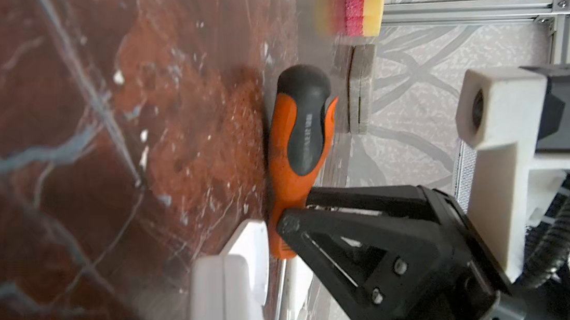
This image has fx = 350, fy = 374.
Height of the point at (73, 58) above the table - 0.0 cm.
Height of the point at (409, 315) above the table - 8.0 cm.
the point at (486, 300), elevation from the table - 10.6 cm.
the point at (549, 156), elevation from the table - 12.2 cm.
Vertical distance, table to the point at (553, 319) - 14.4 cm.
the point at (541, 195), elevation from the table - 12.7 cm.
